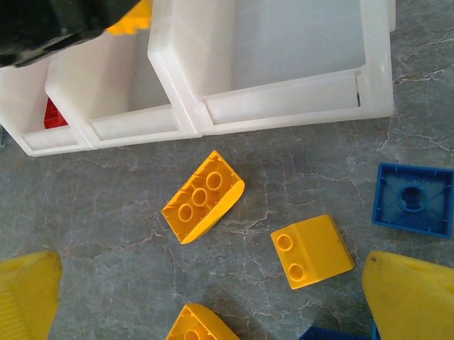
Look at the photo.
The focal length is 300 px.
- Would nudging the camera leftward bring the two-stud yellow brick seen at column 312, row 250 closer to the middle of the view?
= no
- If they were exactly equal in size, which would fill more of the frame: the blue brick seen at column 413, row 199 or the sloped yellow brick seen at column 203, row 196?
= the blue brick
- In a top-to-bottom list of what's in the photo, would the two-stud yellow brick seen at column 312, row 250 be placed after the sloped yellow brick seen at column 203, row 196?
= yes
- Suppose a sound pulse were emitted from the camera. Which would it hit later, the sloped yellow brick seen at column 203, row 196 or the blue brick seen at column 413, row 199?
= the sloped yellow brick
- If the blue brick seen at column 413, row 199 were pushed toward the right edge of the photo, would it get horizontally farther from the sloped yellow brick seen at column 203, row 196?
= yes
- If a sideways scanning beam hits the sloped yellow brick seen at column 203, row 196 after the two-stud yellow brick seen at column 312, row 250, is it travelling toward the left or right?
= left
